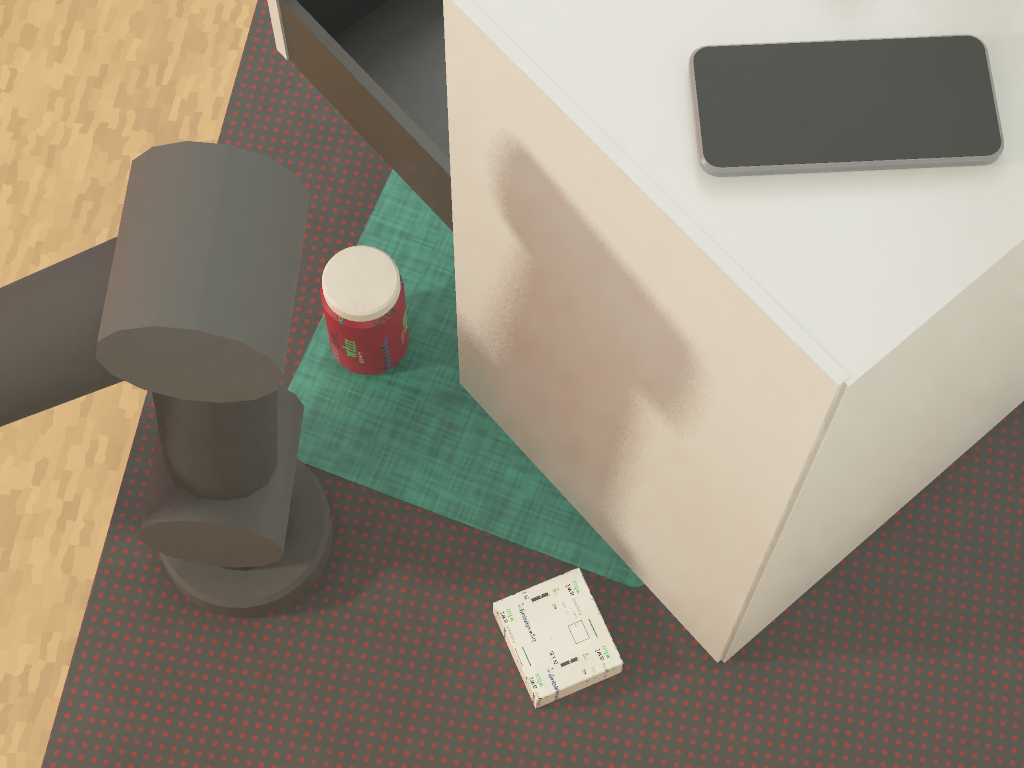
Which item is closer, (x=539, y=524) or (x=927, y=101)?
(x=927, y=101)

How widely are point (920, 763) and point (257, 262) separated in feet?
2.27

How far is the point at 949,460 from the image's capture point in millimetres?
1461

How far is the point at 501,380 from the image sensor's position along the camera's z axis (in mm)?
1408

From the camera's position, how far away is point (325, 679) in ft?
4.65

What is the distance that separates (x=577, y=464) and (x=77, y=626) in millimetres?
888

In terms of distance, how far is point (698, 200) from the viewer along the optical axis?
3.160ft

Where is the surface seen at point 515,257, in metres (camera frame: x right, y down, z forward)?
(0.002, -0.081, 1.198)

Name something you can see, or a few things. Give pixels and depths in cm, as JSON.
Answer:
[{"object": "box", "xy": [557, 637], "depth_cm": 140.4}]

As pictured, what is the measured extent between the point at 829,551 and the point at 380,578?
34.4 centimetres

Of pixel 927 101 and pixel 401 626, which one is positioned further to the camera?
pixel 401 626

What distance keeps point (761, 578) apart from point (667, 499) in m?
0.09

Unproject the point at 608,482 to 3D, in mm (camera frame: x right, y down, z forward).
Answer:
(69, 71, 1352)

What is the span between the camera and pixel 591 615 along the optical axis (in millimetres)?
1411

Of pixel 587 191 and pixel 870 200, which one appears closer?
pixel 870 200

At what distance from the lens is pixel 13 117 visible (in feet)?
7.61

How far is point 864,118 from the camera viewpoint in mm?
973

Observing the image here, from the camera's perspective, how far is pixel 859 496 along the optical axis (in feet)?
4.11
